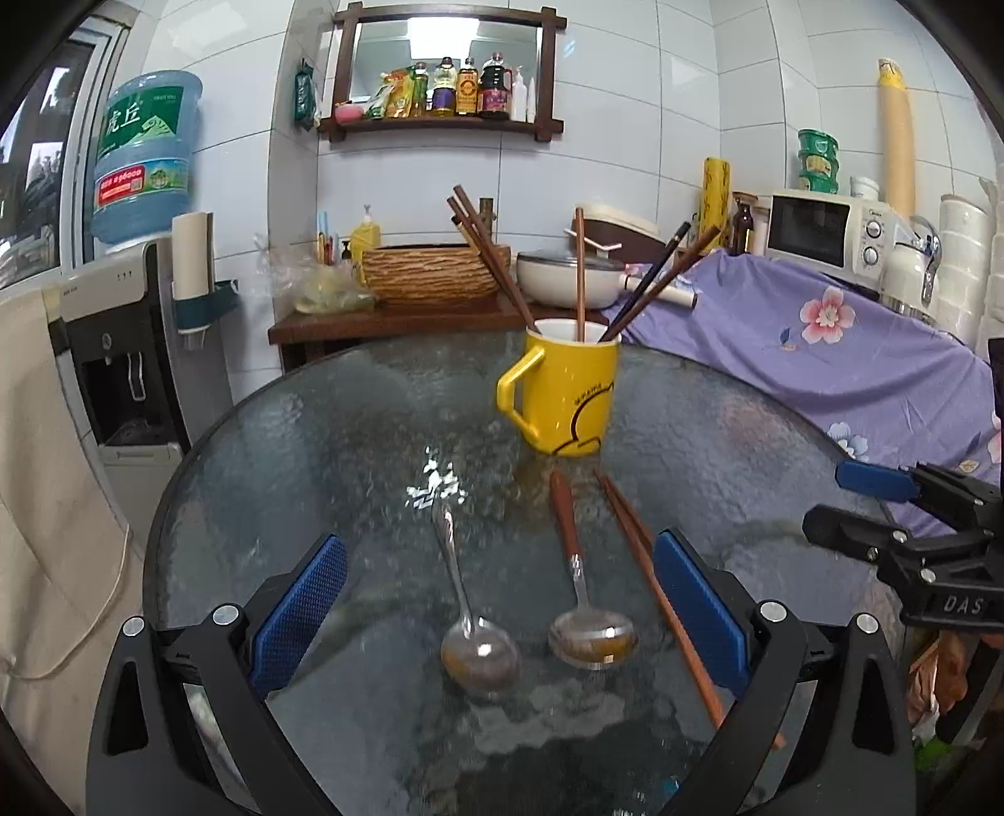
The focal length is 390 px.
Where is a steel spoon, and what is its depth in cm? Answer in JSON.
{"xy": [479, 653], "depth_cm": 16.8}
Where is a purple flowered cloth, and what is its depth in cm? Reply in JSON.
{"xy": [824, 372], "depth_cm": 61.5}
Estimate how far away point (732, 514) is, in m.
0.27
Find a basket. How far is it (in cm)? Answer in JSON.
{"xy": [430, 273], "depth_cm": 79.2}
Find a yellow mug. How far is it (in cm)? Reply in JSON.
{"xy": [566, 378], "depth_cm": 31.0}
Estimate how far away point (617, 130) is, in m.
1.03
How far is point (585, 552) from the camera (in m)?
0.24
